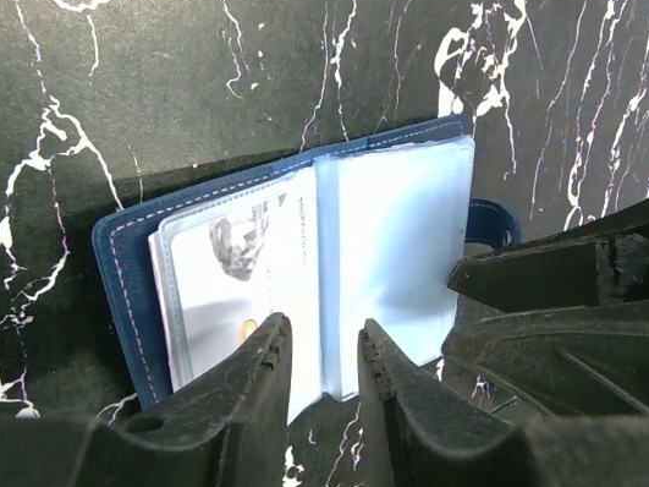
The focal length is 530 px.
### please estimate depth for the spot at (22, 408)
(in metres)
0.141 m

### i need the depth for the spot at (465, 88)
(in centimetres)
22.3 cm

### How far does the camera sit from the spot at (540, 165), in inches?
11.2 in

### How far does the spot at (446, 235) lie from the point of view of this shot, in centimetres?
20.9 cm

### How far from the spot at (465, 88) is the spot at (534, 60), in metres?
0.053 m

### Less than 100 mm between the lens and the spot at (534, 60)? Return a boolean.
false

